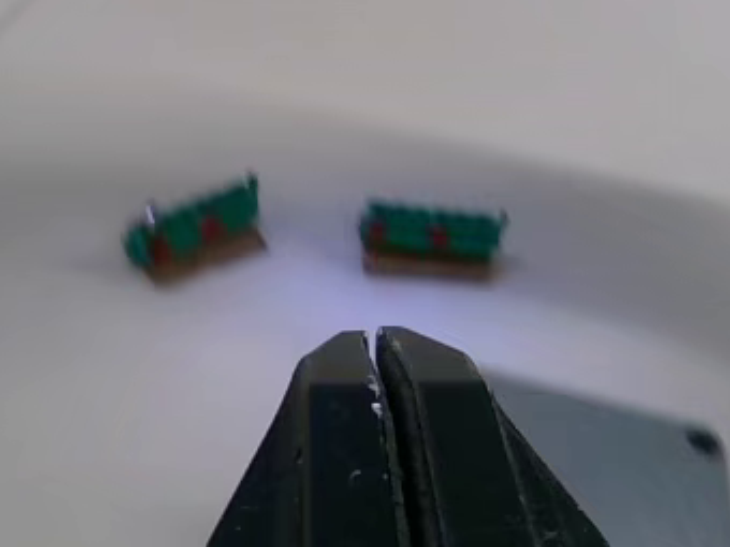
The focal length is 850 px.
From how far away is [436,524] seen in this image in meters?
0.063

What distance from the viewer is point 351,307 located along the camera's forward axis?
255 millimetres

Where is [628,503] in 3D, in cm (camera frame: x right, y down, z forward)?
(4.6, 4.0, 15.1)

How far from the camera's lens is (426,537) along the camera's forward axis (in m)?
0.063

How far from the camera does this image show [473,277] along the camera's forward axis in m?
0.272

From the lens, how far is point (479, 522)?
64 millimetres

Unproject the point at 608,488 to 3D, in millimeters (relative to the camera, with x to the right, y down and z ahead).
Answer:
(43, 38, 152)

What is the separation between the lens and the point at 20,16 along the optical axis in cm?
33.3

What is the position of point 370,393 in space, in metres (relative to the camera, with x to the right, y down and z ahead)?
(0.000, 0.011, 0.077)

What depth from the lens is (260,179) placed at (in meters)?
0.288

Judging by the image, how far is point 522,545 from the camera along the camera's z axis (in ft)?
0.205

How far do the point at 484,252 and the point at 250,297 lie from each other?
7.5 centimetres

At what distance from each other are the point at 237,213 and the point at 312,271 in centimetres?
2.9

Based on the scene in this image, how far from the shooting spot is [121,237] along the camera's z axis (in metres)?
0.256
